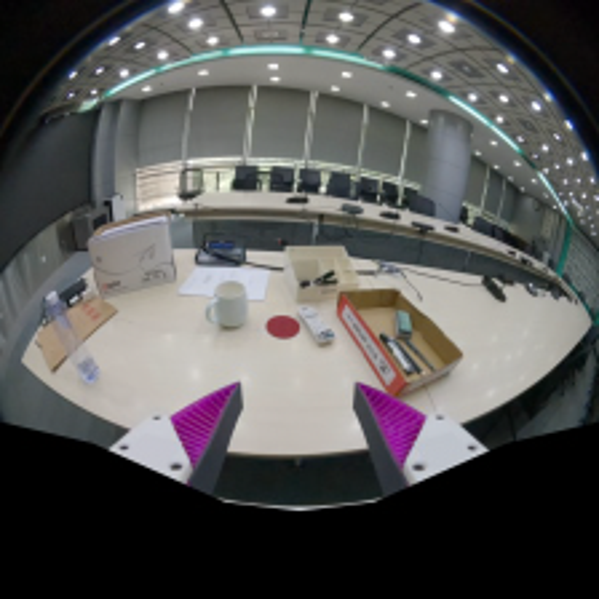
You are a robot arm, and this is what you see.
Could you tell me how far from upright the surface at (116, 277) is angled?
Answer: 1°
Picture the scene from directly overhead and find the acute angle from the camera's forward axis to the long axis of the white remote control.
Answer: 25°
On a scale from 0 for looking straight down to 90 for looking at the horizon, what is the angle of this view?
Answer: 56°
